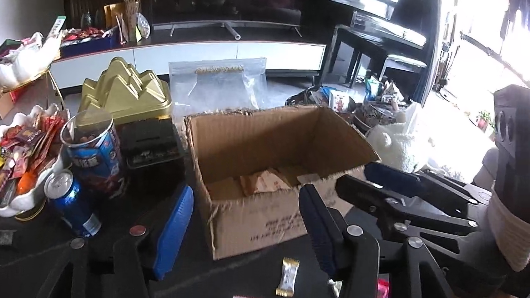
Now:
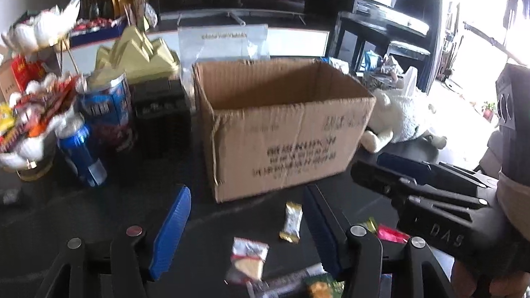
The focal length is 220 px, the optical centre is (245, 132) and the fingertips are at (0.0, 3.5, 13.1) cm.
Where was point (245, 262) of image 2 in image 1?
out of view
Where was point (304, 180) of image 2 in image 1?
[302, 234]
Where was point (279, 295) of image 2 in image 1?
out of view
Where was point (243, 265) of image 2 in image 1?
out of view
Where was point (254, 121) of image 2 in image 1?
[254, 206]
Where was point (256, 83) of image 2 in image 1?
[254, 134]
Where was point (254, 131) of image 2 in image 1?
[253, 213]
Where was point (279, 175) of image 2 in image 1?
[276, 236]
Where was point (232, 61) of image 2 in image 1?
[228, 112]
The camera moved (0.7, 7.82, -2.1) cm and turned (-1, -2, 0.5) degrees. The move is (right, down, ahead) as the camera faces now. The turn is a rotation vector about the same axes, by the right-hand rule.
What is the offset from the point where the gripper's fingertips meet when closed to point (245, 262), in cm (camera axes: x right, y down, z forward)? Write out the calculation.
Same point in image 1: out of view, so can't triangulate
Estimated depth ~ 23.4 cm
Right of the camera ~ 0.1 cm
Down from the camera ~ 15.8 cm
From the fingertips = (right, down, depth) - fingertips = (0.1, 15.8, 23.4) - (0.0, 3.5, 13.1) = (0.1, 12.3, 10.3) cm
Between the fingers? no
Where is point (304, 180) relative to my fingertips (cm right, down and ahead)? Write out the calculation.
Same point in image 1: (302, 234)
Lens distortion: too large to triangulate
Estimated depth ~ 33.0 cm
Right of the camera ~ 9.4 cm
Down from the camera ~ 7.5 cm
From the fingertips = (right, down, depth) - fingertips = (9.4, 7.5, 33.0) - (0.0, 3.5, 13.1) = (9.4, 4.0, 19.9) cm
Between the fingers? no
